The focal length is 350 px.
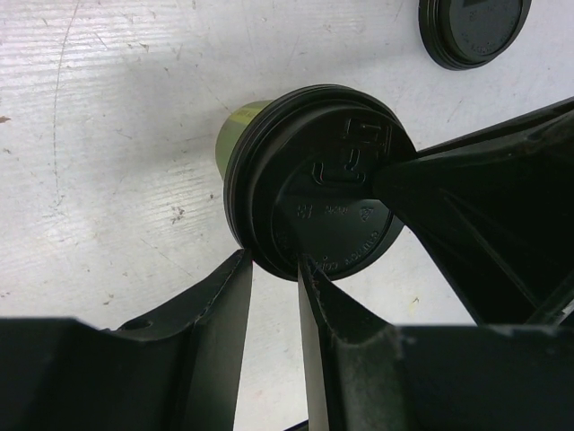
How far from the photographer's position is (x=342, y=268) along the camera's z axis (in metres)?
0.162

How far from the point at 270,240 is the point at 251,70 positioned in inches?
5.36

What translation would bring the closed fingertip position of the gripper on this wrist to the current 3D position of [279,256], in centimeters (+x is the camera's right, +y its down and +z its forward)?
(0.3, -0.2, 0.0)

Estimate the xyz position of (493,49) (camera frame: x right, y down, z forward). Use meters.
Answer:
(0.162, -0.131, 0.270)

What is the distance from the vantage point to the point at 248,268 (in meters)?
0.140

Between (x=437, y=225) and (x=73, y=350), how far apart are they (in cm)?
12.1

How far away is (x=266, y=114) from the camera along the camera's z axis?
0.140 metres

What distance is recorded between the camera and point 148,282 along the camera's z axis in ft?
0.842

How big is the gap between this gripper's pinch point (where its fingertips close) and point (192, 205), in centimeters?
11.9

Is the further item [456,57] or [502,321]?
[456,57]

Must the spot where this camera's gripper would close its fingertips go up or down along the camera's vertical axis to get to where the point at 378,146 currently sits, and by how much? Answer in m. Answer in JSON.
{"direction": "up", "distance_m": 0.047}

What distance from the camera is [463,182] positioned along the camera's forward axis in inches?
4.33

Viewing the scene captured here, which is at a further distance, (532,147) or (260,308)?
(260,308)

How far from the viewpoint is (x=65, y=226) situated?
0.223m

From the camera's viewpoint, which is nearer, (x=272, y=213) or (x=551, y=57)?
(x=272, y=213)

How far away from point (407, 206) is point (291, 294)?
0.627 ft

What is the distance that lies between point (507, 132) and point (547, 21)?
28.3 cm

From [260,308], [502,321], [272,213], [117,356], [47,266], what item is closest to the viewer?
[117,356]

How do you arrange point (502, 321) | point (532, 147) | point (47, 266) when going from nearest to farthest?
point (532, 147), point (502, 321), point (47, 266)

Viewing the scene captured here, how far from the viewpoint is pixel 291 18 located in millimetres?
227

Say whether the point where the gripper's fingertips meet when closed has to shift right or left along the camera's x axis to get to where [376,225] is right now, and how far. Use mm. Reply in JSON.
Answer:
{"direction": "right", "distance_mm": 46}

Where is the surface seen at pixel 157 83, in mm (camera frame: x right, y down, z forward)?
(-78, -82, 213)

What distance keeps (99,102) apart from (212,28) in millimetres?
81

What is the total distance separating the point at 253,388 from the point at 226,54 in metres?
0.288

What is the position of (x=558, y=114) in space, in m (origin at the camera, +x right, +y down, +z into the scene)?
(0.079, -0.030, 0.101)

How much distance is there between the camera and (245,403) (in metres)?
0.338

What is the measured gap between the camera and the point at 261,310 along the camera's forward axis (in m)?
0.304
